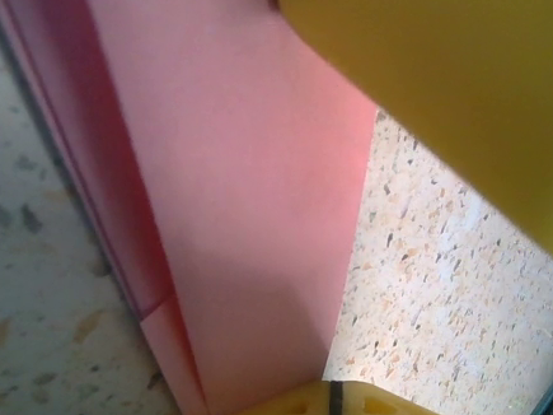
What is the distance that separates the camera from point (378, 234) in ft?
0.301

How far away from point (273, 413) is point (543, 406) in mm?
282

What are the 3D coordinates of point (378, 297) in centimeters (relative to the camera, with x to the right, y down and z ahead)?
(2.1, 1.8, 9.9)

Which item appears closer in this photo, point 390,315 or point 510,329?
point 390,315

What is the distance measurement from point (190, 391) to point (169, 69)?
4.2cm

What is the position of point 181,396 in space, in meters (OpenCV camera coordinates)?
(-0.013, 0.025, 0.067)

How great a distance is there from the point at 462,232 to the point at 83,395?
93 millimetres

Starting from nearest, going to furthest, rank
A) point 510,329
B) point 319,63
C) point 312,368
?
point 319,63
point 312,368
point 510,329

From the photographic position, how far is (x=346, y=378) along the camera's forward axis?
99 millimetres

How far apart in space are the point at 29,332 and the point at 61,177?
16 millimetres

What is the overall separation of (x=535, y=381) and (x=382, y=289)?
199 mm

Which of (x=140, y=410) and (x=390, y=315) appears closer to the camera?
(x=140, y=410)

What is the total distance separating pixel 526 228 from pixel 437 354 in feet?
0.345

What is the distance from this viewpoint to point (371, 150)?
0.271ft

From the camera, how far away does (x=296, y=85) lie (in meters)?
0.062

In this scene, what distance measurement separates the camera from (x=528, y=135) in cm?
3.5

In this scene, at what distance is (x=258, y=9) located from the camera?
54 mm

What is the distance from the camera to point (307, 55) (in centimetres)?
6.1

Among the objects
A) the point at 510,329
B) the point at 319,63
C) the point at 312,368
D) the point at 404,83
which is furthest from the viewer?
the point at 510,329

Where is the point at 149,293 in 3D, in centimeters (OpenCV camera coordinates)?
(-1.5, 1.0, 5.9)

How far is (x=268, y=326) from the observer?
0.073 m

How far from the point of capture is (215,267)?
6.2cm

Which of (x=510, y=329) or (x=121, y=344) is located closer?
(x=121, y=344)
